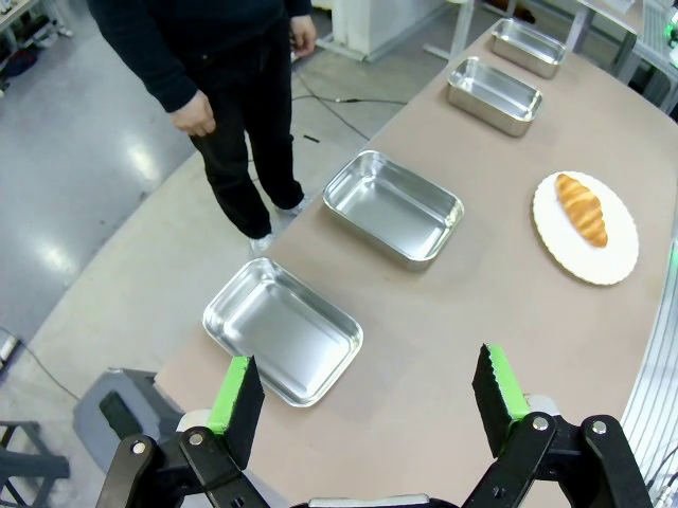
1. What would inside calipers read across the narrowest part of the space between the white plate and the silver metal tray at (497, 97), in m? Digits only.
0.096
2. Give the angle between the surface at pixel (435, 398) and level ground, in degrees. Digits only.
0
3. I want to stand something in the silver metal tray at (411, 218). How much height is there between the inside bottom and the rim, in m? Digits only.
0.051
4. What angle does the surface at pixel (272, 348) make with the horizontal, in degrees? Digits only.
1
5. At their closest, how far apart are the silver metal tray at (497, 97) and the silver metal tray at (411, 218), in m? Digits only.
0.219
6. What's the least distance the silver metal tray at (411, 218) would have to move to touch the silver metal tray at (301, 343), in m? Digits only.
0.101
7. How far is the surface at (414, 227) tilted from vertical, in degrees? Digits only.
89
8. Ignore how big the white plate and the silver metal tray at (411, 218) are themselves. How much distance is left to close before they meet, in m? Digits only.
0.140
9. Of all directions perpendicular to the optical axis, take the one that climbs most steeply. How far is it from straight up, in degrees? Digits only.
64
